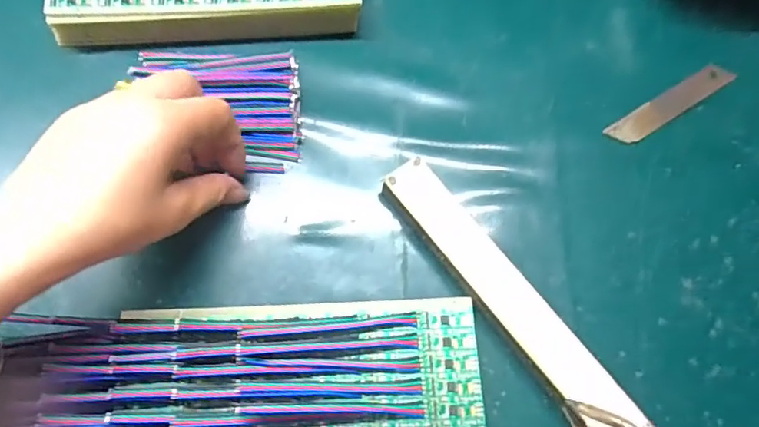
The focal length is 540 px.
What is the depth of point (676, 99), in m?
0.35
